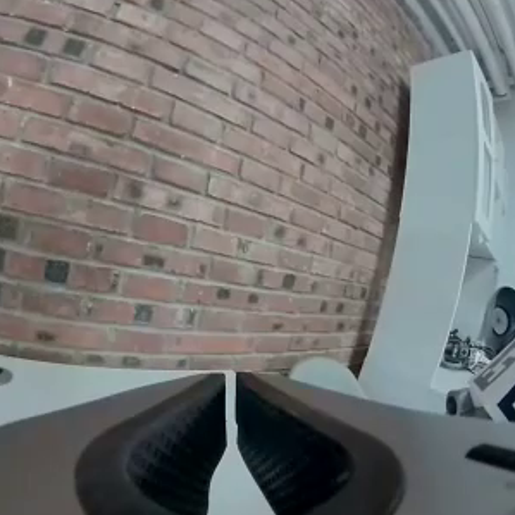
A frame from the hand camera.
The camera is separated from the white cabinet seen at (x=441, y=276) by 691 millimetres.
